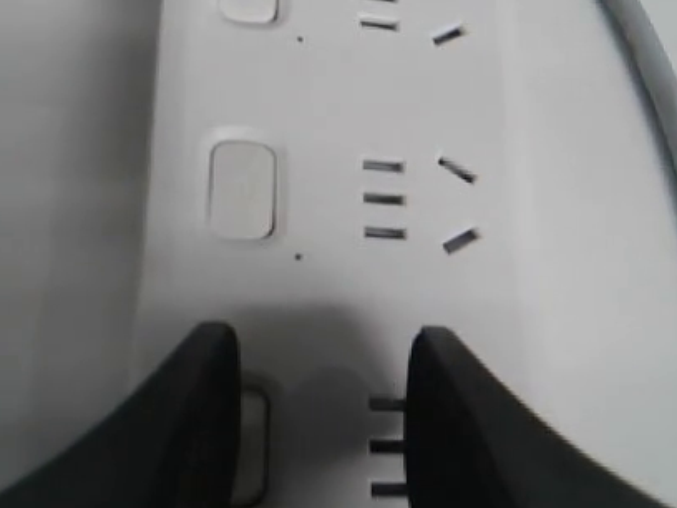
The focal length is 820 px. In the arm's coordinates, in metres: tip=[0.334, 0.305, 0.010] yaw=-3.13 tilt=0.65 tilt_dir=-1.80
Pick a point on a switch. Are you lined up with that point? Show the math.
Switch: pixel (256, 444)
Where the gripper would land if lowered straight down: (308, 430)
Error right in the image ≈ -0.008 m
Error up in the image ≈ -0.002 m
Image right, in the arm's axes = (cos(yaw), sin(yaw)) = (cos(-3.13), sin(-3.13)) = (-1.000, -0.012)
Image up, in the arm's axes = (-sin(yaw), cos(yaw)) = (0.012, -1.000)
Move = error right · image right + error up · image up = -0.008 · (-1.000, -0.012) + (-0.002) · (0.012, -1.000) = (0.008, 0.002) m
Goal = tip + move = (0.334, 0.305) + (0.008, 0.002) = (0.342, 0.307) m
Length of the move = √(0.008² + 0.002²) = 0.008 m
Lined up (within 0.02 m)? 0.008 < 0.02, so yes
